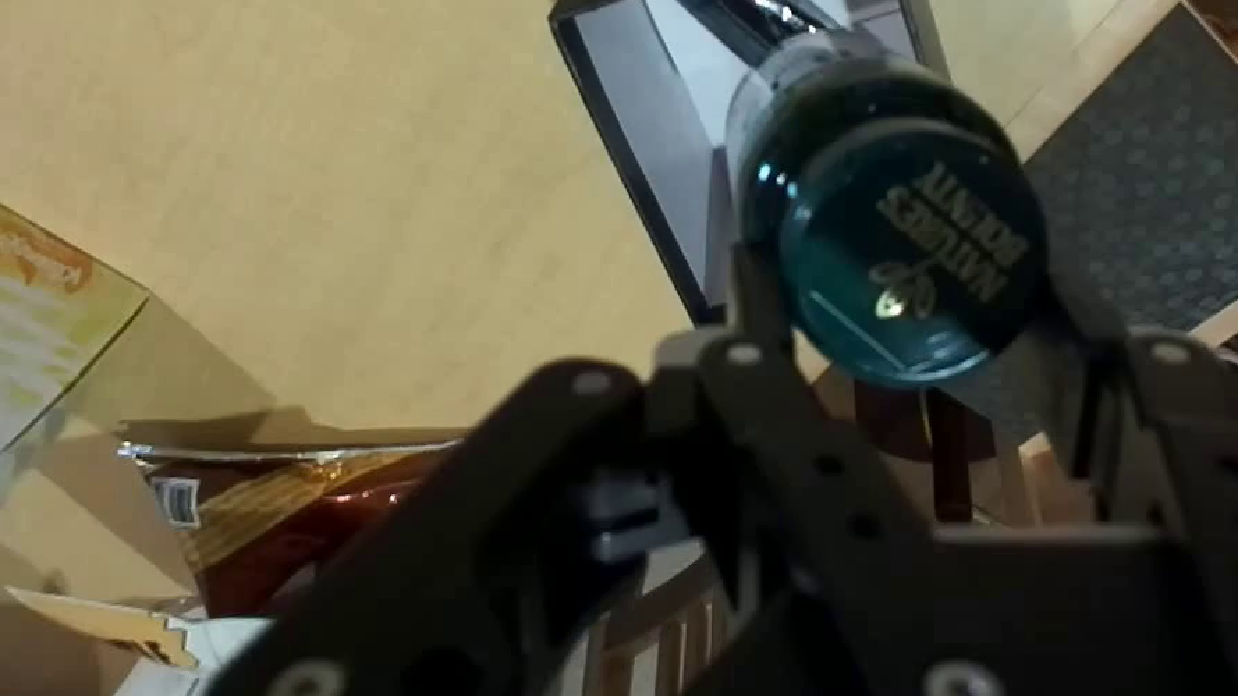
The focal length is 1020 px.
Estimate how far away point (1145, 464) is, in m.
0.11
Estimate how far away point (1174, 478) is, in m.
0.10
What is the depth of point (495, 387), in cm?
61.6
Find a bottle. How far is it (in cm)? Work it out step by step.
Position in the image: (887, 206)
Edge pixels: (778, 270), (1000, 128)
Size in the image = sqrt((1000 - 778)^2 + (270 - 128)^2) = 264 px
Actual size ≈ 4.1 cm
Distance = focal length * actual size / size in the image = 1020 * 4.1 / 264 = 15.8 cm
